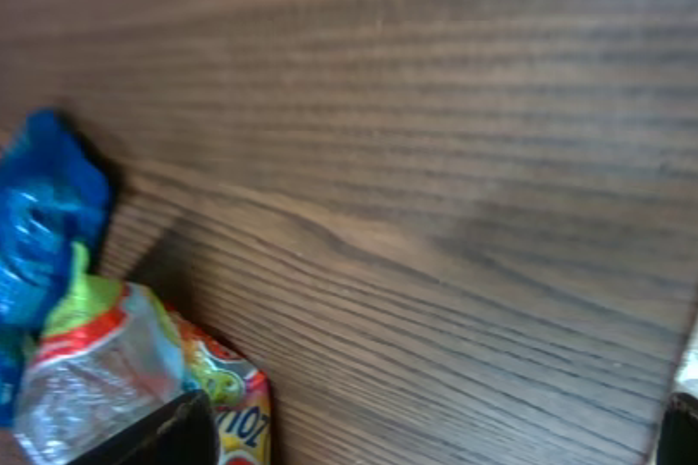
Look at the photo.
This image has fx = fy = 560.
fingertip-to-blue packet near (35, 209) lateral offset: 6.3 inches left.
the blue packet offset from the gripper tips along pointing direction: 5.1 inches.
